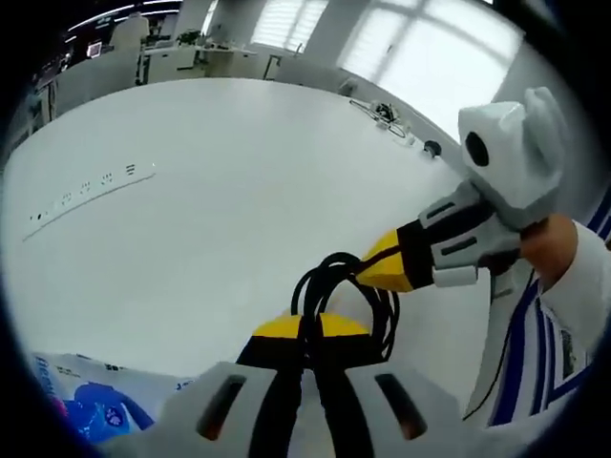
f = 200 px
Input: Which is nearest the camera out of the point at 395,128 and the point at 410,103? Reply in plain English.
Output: The point at 395,128 is closer to the camera.
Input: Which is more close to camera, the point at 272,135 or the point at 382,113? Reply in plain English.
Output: The point at 272,135.
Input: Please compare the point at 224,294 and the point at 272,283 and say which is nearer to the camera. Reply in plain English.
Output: The point at 224,294 is the nearer one.
